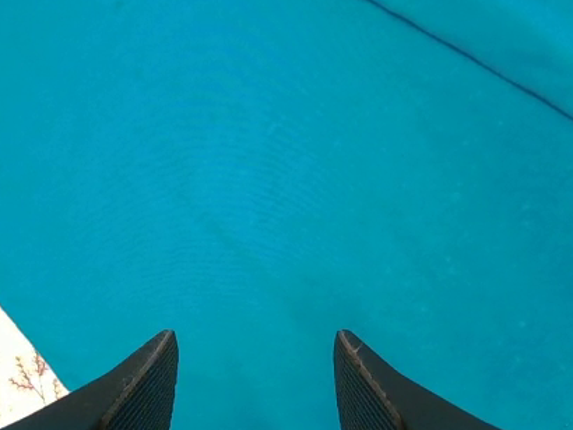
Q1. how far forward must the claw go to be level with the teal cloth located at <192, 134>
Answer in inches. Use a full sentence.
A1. The forward distance from the fingertips along the gripper's axis to the teal cloth located at <192, 134> is 6.4 in.

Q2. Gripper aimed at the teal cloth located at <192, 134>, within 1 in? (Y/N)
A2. N

